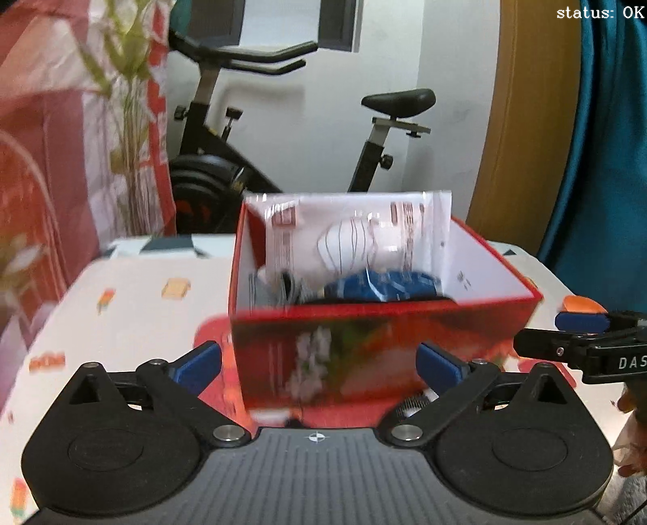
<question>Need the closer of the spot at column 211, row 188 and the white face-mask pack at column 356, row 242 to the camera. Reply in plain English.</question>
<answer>It looks like the white face-mask pack at column 356, row 242 is nearer.</answer>
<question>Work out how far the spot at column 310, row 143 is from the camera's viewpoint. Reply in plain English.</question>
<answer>112.7 cm or so.</answer>
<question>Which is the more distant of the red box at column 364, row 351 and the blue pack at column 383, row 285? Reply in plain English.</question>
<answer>It's the blue pack.</answer>
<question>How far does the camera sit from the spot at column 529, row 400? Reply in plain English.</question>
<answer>It's roughly 6.1 cm from the lens.</answer>
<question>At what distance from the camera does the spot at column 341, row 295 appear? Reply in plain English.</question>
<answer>31.8 cm or so.</answer>
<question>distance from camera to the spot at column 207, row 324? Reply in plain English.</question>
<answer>35.6 cm.</answer>
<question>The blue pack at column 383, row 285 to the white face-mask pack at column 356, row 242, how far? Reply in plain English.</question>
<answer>About 7.4 cm, straight-line.</answer>
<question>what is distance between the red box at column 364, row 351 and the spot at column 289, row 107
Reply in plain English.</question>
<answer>Best guess: 108.5 cm.</answer>
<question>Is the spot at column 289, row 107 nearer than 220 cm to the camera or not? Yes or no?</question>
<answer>yes</answer>
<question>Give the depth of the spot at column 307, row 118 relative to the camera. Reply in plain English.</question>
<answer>I'd estimate 107.6 cm.</answer>
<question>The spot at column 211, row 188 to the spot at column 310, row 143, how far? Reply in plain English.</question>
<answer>I'd say 46.1 cm.</answer>
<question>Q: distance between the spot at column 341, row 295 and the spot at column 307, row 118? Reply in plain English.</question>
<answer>Roughly 98.6 cm in a straight line.</answer>
